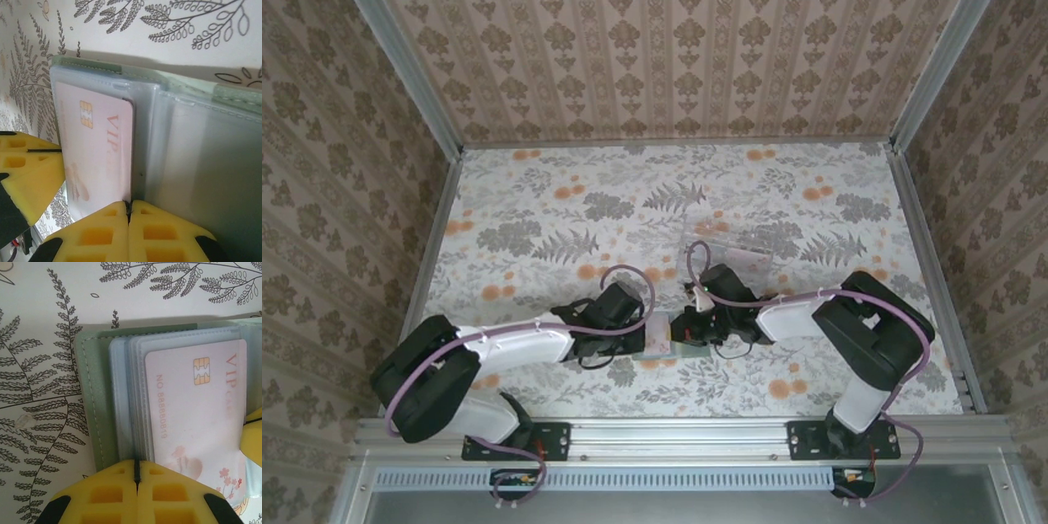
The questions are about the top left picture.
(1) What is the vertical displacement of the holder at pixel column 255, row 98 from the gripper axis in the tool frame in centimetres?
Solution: 5.6 centimetres up
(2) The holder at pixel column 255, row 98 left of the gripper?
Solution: No
